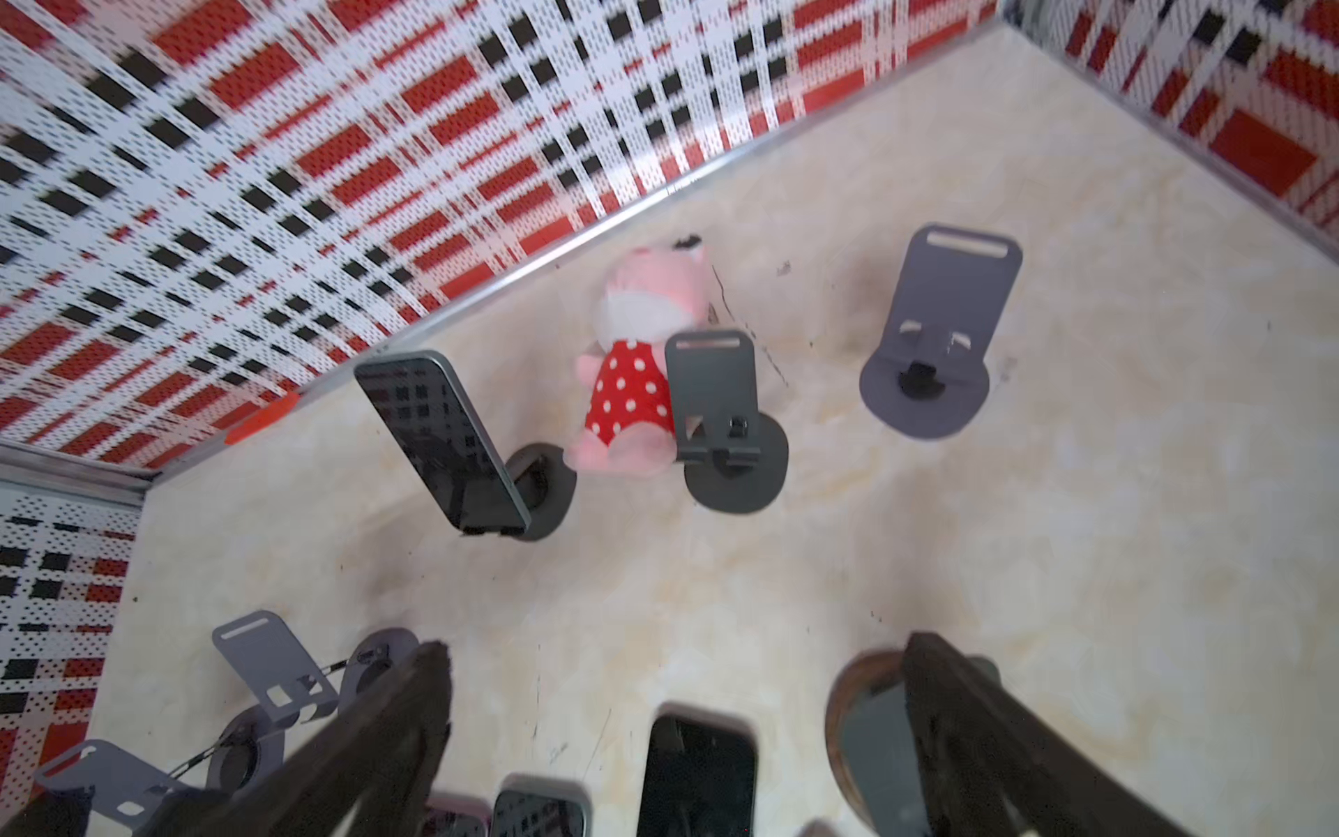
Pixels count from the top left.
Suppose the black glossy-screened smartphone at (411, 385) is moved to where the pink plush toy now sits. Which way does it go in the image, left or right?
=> right
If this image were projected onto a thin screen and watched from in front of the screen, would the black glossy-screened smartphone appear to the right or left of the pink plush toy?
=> left
